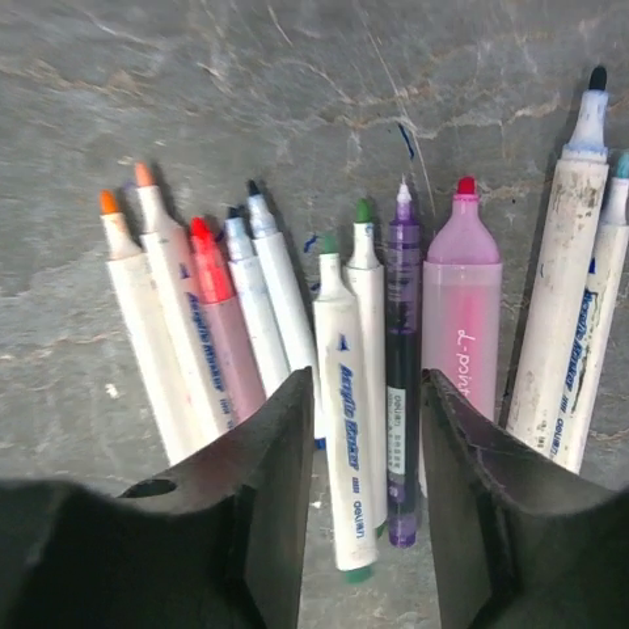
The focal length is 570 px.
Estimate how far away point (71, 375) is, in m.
0.19
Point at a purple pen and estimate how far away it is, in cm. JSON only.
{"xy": [402, 249], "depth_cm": 17.2}
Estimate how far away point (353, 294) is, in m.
0.17
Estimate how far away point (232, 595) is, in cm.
6.5
